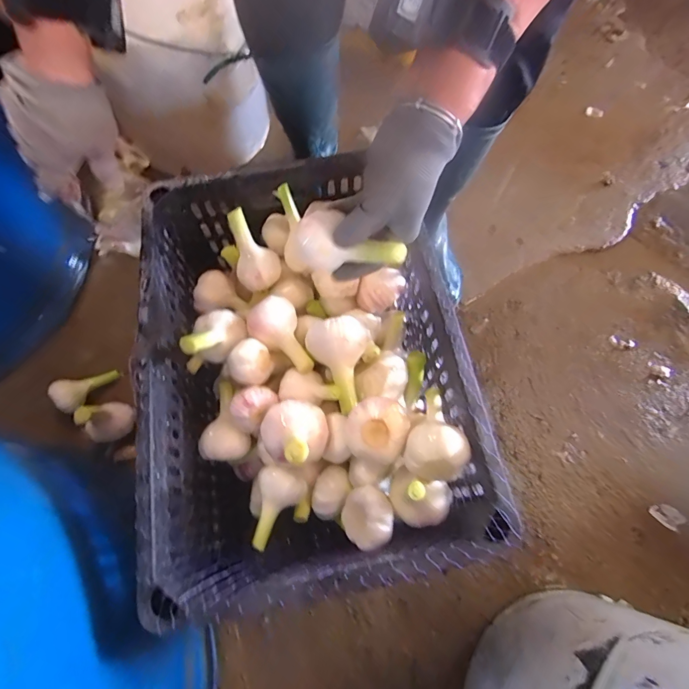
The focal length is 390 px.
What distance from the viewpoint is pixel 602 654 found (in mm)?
315

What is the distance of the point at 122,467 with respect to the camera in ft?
1.79

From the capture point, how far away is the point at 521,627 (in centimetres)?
42.0

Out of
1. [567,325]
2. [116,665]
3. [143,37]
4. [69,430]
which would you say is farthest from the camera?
[567,325]

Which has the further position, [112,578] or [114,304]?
[114,304]

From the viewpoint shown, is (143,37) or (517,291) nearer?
(143,37)

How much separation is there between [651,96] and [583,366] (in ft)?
2.11

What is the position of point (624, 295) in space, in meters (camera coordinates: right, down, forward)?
(0.460, -0.081, 0.648)

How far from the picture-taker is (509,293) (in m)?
0.65

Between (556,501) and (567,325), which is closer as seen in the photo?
(556,501)

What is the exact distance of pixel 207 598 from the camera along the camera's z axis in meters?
0.30

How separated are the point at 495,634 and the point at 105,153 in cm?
65.7

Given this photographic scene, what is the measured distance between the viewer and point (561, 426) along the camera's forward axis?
56.3 centimetres

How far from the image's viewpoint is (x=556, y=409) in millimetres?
571

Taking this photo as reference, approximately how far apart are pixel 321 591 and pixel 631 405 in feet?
1.76

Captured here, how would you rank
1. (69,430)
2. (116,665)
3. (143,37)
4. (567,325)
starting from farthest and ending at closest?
(567,325) → (69,430) → (143,37) → (116,665)

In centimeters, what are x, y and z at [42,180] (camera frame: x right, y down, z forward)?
(-29.8, -16.1, 38.8)

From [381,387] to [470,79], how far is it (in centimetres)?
26.9

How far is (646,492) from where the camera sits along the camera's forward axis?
1.738 ft

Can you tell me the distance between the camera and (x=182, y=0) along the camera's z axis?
19.06 inches

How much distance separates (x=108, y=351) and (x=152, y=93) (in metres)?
0.38

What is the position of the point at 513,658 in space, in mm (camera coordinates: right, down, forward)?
(167, 311, 390)

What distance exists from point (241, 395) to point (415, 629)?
0.36 m
